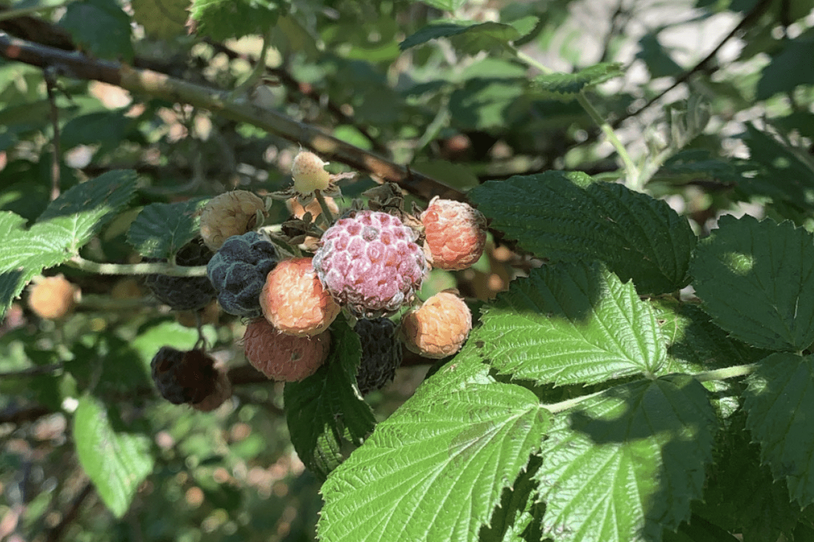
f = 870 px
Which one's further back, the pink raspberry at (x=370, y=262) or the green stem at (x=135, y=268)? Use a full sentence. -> Looking at the pink raspberry at (x=370, y=262) and the green stem at (x=135, y=268), the one further back is the green stem.
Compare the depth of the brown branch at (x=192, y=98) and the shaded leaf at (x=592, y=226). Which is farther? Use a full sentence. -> From the camera's viewpoint, the farther of the brown branch at (x=192, y=98) and the shaded leaf at (x=592, y=226) is the brown branch.
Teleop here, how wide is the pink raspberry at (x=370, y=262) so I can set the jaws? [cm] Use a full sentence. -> The span of the pink raspberry at (x=370, y=262) from edge to edge is 1.2 cm.
